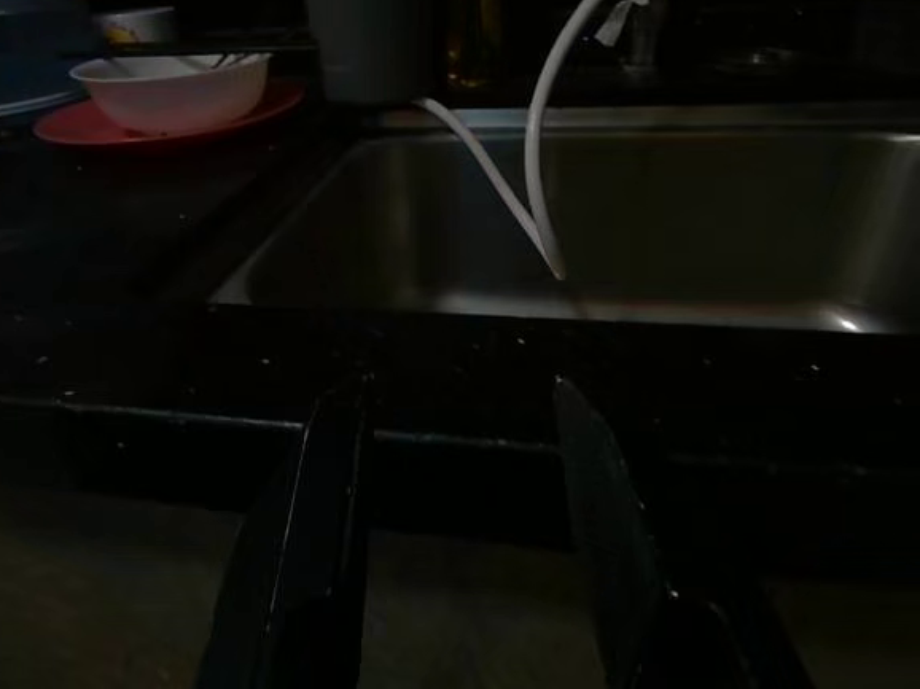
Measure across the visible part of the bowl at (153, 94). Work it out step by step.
Real size: about 12.9 cm
Edges: (93, 97), (264, 91)
Size in pixels = sqrt((264 - 93)^2 + (97 - 91)^2) = 171 px
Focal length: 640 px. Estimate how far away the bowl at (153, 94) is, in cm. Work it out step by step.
Distance from the camera = focal length * real size / size in pixels = 640 * 12.9 / 171 = 48.3 cm
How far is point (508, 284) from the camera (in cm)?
65.5
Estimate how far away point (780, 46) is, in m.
0.617
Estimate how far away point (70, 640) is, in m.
0.352
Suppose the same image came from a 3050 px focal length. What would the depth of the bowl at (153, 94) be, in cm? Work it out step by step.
Distance from the camera = focal length * real size / size in pixels = 3050 * 12.9 / 171 = 230.1 cm
